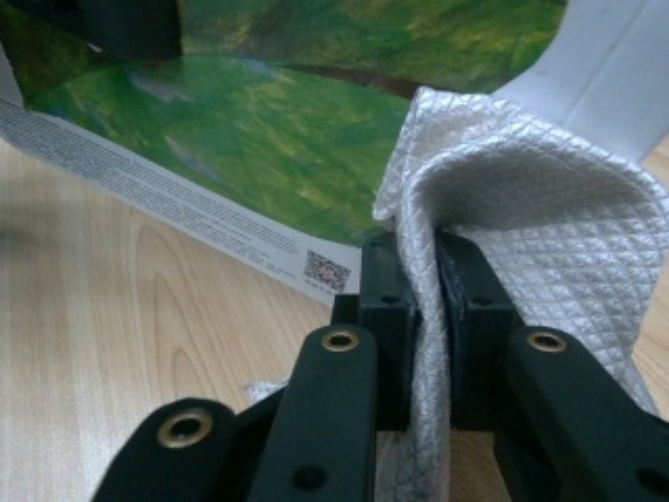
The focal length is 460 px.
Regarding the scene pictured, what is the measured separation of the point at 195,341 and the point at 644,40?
0.21m

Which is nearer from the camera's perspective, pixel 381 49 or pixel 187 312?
pixel 381 49

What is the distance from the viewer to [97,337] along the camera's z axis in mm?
232

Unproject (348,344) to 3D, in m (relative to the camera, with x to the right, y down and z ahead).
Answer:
(0.002, 0.015, 0.074)

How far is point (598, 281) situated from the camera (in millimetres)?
83

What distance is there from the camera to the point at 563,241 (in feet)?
0.28

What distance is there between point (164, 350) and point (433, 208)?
0.588 feet

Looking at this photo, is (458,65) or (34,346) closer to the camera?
(458,65)

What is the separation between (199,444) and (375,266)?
0.04 metres

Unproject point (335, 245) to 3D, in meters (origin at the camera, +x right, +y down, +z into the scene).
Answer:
(0.001, -0.001, 0.120)

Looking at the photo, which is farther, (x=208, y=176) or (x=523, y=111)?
(x=208, y=176)

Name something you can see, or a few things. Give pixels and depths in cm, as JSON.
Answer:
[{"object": "white quilted cloth", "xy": [544, 229], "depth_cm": 8.7}, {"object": "book", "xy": [243, 116], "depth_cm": 10.9}]

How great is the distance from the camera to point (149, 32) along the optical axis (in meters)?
0.10

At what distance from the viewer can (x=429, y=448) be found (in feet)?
0.25

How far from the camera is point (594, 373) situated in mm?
61

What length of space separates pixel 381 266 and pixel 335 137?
0.03 metres

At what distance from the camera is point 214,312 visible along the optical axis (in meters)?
0.24

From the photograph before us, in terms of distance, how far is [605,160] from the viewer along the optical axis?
0.07 m
